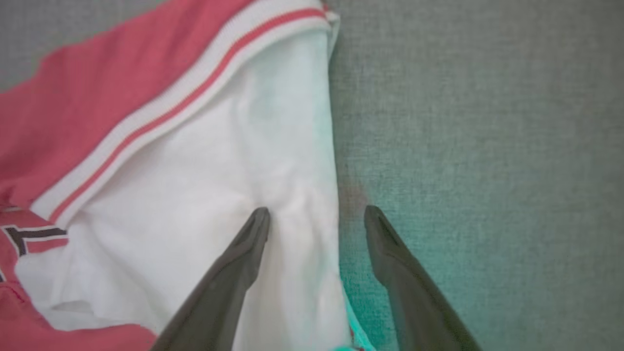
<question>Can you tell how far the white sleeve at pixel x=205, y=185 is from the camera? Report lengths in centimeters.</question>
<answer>Maybe 10.0 centimeters.</answer>
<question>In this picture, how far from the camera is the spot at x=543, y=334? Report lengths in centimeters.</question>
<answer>Approximately 9.9 centimeters.</answer>
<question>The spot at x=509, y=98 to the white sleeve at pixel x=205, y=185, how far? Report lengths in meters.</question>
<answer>Approximately 0.129 meters.</answer>
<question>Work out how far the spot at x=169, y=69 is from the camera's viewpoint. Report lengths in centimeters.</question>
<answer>9.3 centimeters.</answer>
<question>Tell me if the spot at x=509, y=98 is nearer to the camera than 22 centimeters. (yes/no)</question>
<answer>Yes</answer>
